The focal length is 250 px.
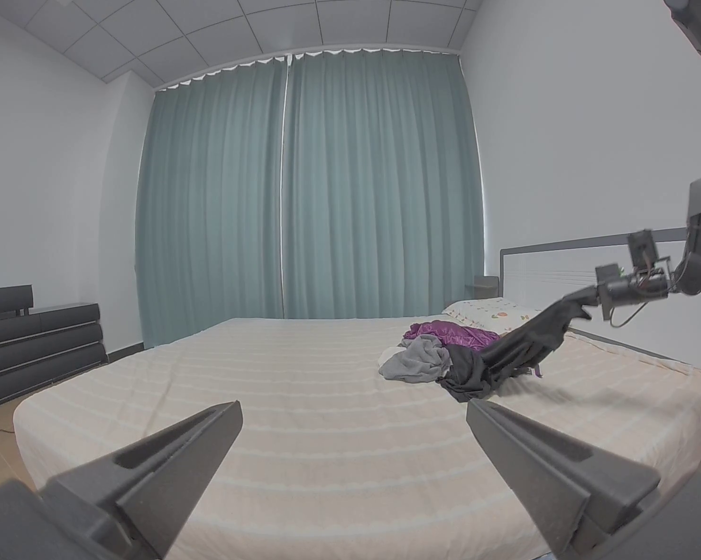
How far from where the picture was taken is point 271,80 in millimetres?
1901

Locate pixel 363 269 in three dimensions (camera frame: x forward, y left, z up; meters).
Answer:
(1.947, -0.099, 0.081)

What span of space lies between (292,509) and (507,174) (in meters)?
2.021

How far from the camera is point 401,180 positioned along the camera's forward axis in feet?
6.260

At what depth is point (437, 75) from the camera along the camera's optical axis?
1.850m

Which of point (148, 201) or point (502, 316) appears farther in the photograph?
point (148, 201)

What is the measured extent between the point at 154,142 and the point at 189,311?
1.842 metres

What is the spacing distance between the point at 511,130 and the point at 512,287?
1096 millimetres

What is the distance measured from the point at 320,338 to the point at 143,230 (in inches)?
89.05

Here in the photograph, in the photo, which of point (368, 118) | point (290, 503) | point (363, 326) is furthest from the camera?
point (368, 118)

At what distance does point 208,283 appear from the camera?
6.570 feet

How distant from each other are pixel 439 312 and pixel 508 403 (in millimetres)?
1529

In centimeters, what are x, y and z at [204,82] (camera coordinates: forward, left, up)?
(193.5, 154.9, 210.1)

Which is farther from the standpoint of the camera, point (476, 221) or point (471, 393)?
point (476, 221)

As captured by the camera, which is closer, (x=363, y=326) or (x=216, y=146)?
(x=363, y=326)

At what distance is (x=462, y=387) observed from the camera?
0.564 metres

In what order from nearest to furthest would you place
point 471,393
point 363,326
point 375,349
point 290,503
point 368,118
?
point 290,503 → point 471,393 → point 375,349 → point 363,326 → point 368,118

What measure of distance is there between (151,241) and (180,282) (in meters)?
0.563

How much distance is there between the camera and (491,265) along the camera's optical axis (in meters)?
1.809

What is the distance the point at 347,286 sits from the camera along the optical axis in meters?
1.956

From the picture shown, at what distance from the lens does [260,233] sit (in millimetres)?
1953

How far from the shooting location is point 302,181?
1.928 m

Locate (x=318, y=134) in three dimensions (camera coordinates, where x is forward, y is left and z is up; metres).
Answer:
(1.909, 0.279, 1.237)
